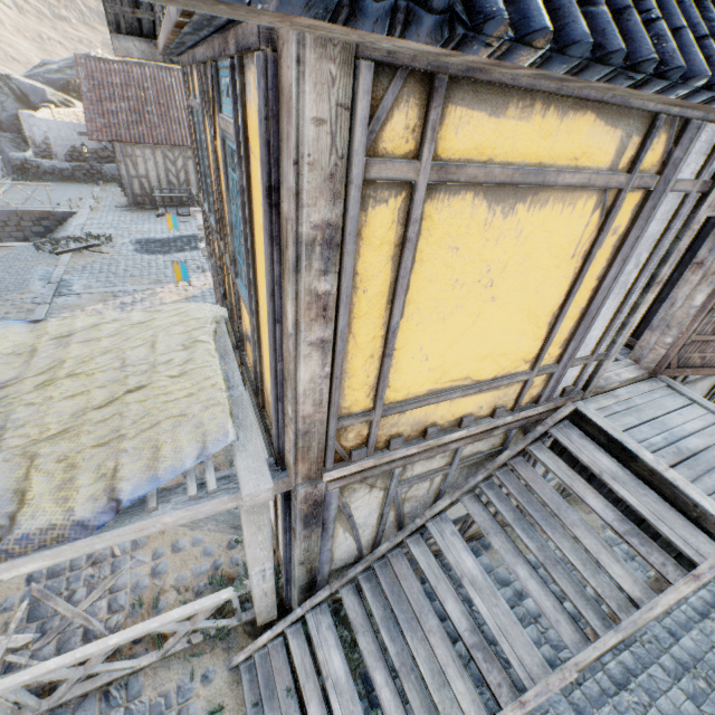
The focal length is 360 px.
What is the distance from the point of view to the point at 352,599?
163 inches

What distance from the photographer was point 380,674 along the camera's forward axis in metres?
3.62

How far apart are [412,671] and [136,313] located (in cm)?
517

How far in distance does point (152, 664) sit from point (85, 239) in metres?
14.5

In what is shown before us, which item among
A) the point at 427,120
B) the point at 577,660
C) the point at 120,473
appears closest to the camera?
the point at 427,120

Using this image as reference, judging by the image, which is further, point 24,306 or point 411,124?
point 24,306

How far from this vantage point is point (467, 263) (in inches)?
94.9

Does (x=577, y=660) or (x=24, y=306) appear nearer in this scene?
(x=577, y=660)

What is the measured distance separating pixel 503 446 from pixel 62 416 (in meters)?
4.52

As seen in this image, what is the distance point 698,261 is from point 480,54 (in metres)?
4.75

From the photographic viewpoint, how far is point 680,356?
4691 mm

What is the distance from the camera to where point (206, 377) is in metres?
3.79

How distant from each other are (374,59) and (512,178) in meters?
1.08

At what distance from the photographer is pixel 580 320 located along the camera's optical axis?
135 inches

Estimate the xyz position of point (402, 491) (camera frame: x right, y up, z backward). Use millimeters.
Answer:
(489, -1442, -3861)

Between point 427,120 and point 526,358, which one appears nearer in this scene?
point 427,120

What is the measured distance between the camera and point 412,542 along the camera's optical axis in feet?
13.7

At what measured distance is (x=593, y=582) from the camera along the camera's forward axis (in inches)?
128

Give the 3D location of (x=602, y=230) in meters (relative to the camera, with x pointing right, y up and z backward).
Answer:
(1.89, 0.98, -2.76)

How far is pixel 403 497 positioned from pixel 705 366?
4.59 metres

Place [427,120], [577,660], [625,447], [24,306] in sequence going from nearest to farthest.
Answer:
[427,120] < [577,660] < [625,447] < [24,306]

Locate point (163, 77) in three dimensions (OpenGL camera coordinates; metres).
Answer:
(-9.71, 14.02, -17.91)

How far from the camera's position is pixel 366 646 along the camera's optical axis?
379 centimetres
